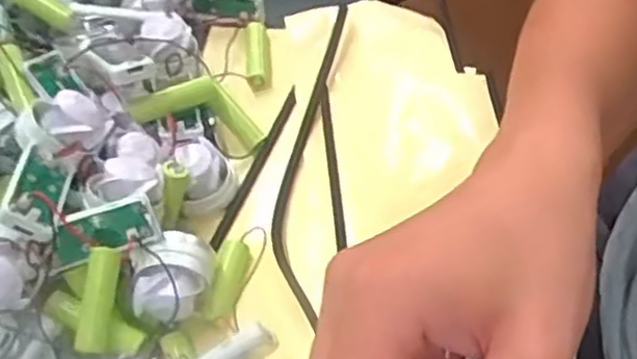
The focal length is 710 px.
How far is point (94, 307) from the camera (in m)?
0.33
